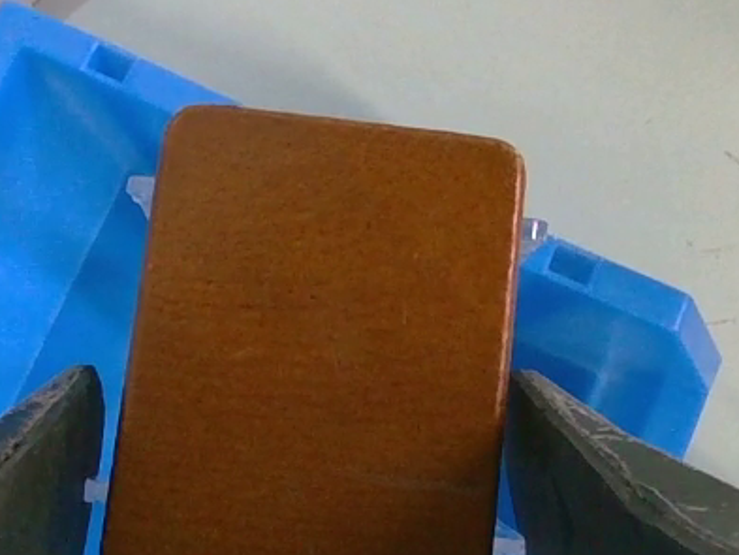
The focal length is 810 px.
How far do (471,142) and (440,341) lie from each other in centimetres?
3.2

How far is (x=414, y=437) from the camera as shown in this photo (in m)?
0.121

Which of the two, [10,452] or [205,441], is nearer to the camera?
[10,452]

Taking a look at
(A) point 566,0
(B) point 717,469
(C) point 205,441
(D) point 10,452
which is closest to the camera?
(D) point 10,452

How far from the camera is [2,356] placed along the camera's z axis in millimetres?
286

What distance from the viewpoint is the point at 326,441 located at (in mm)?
120

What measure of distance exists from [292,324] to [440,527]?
37mm

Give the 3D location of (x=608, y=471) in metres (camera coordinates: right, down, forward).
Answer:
(0.028, 0.023, 0.098)

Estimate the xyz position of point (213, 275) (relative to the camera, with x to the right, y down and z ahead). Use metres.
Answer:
(-0.024, 0.000, 0.123)

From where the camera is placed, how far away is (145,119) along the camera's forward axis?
0.241 m

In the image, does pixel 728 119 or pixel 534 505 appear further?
pixel 728 119

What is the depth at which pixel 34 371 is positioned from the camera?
1.031 ft

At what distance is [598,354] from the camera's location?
0.277m

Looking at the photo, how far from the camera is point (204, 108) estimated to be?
0.128 metres

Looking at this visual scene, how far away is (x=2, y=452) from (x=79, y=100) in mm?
173

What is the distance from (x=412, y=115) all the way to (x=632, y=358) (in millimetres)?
138

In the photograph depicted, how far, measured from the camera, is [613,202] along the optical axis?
0.334m

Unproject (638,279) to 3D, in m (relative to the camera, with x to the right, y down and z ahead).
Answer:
(0.070, 0.001, 0.216)

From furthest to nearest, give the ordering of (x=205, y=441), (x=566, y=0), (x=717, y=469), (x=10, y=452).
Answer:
(x=566, y=0), (x=717, y=469), (x=205, y=441), (x=10, y=452)

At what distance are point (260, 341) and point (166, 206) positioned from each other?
26mm

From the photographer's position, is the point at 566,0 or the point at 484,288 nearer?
the point at 484,288

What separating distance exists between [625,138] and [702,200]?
0.040 m

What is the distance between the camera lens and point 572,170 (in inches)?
13.23
